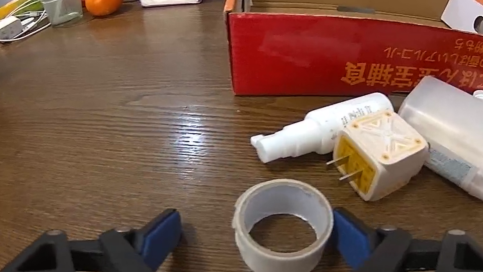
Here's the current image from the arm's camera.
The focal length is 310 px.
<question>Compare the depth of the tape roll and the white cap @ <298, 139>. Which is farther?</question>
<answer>The white cap.</answer>
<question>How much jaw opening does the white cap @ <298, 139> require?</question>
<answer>I'd say 0.7 in.</answer>
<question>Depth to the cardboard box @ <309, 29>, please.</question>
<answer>Estimated at 8.2 in.</answer>
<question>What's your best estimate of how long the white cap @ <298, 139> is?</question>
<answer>Roughly 1.6 in.</answer>
